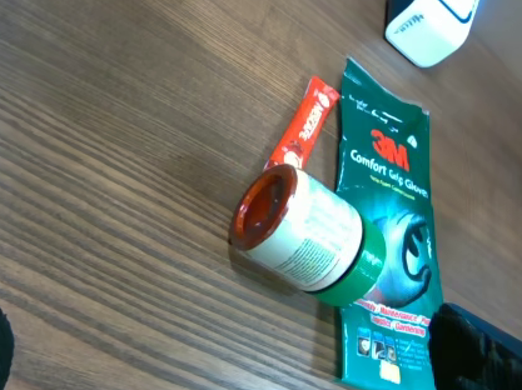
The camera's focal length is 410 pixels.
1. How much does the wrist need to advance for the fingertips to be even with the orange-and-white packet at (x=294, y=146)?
23.8 cm.
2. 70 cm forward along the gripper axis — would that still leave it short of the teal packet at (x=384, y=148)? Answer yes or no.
No.
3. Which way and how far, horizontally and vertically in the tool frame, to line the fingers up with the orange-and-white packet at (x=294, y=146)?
Right by 5.8 cm; down by 4.5 cm.
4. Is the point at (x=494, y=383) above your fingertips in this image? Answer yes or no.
No.
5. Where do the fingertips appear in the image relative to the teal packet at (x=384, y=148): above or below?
Below.
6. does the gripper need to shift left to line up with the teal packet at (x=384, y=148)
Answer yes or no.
No.
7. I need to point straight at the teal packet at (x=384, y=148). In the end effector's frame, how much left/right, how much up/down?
Right by 15.5 cm; down by 6.8 cm.
